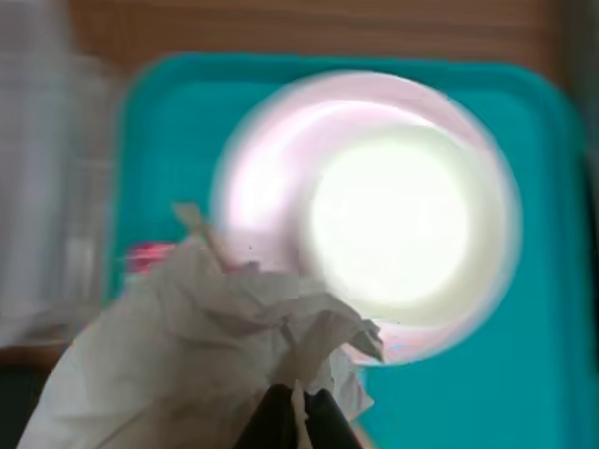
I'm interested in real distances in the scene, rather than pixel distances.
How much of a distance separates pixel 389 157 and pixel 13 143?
246mm

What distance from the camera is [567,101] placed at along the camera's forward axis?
0.344 m

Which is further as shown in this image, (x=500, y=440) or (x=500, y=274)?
(x=500, y=440)

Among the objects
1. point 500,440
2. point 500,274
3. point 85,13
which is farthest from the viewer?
point 85,13

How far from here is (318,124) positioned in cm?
33.2

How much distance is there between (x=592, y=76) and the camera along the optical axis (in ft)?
1.094

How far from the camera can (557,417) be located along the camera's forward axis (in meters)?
0.319

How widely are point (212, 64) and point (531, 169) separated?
9.02 inches

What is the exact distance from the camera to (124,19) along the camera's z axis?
35.5cm

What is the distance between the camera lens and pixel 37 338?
31.0 centimetres

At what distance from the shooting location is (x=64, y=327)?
0.312 metres

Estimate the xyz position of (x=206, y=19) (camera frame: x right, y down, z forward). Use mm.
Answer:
(-66, -145, 358)

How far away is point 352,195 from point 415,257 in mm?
50

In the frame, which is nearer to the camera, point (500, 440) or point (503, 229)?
point (503, 229)

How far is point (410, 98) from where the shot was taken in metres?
0.336

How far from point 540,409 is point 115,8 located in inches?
15.60

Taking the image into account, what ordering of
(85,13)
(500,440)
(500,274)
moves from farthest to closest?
(85,13) > (500,440) > (500,274)

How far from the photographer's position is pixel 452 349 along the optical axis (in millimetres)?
323

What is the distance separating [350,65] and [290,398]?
294 mm

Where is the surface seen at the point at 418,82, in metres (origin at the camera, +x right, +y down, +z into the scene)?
(0.083, -0.099, 0.352)

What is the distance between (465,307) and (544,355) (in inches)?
3.61

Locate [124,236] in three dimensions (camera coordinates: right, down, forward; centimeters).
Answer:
(-11.1, 0.8, 31.9)

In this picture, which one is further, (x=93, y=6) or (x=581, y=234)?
(x=93, y=6)
